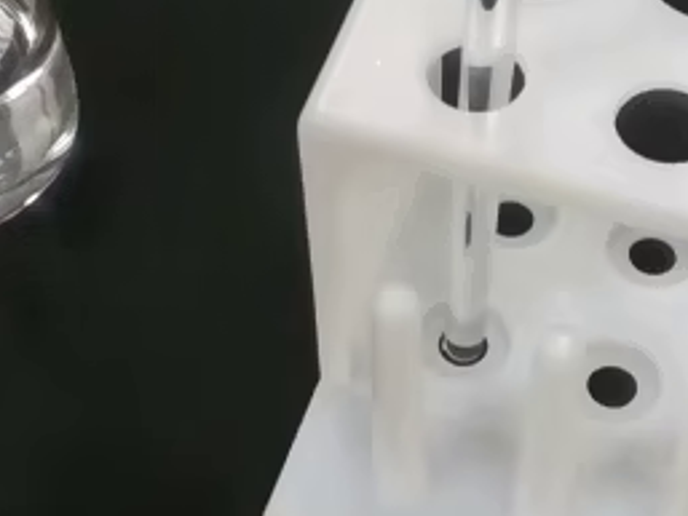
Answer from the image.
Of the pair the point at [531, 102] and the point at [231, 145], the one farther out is the point at [231, 145].
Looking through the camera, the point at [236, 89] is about 36 cm away.
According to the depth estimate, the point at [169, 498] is 31 cm from the camera.
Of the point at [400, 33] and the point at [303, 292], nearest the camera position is the point at [400, 33].
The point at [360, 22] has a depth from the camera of 26 cm.
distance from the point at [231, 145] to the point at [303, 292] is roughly 4 cm
